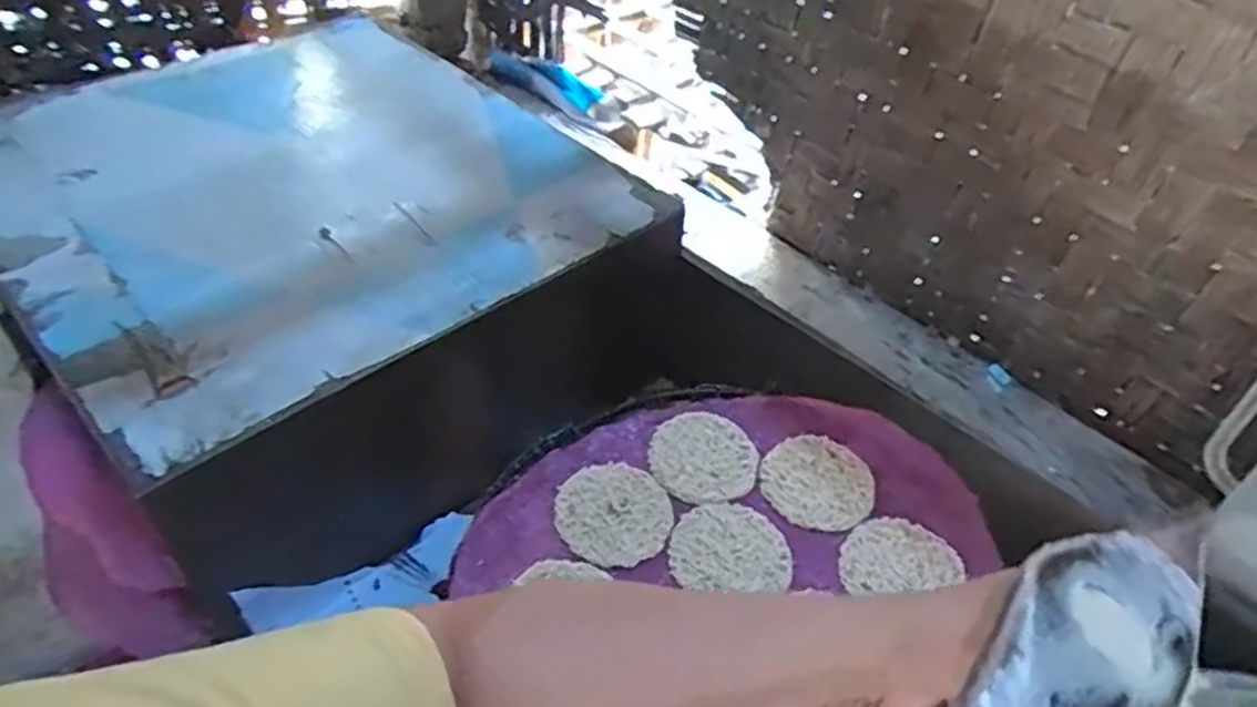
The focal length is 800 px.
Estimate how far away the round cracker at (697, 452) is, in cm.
59.3
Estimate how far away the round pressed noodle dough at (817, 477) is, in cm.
58.1
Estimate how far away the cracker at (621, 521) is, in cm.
55.2
